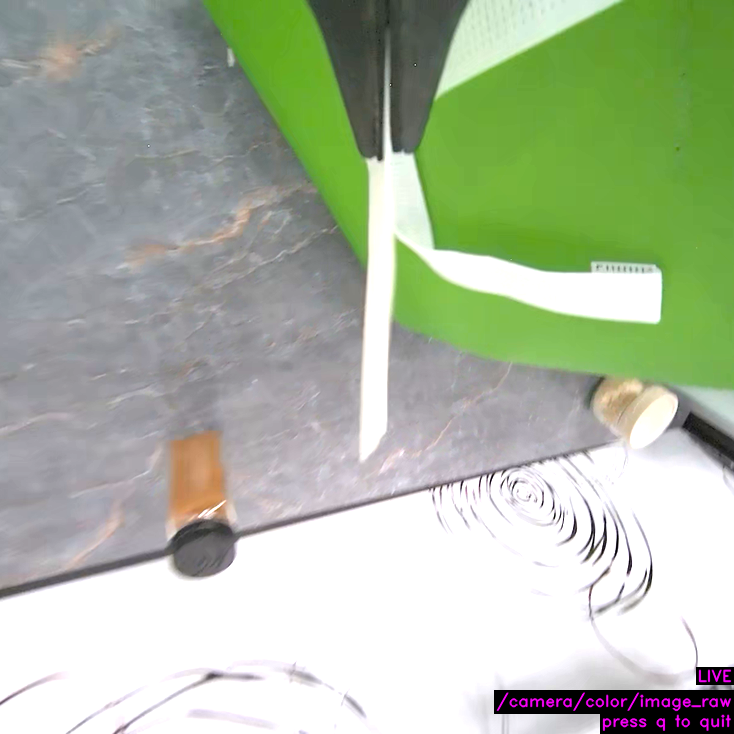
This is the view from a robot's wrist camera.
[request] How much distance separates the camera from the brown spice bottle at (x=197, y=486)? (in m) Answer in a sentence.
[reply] Relative to the camera, the brown spice bottle at (x=197, y=486) sits at a depth of 0.302 m.
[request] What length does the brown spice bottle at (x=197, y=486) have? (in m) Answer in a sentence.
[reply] The overall length of the brown spice bottle at (x=197, y=486) works out to 0.106 m.
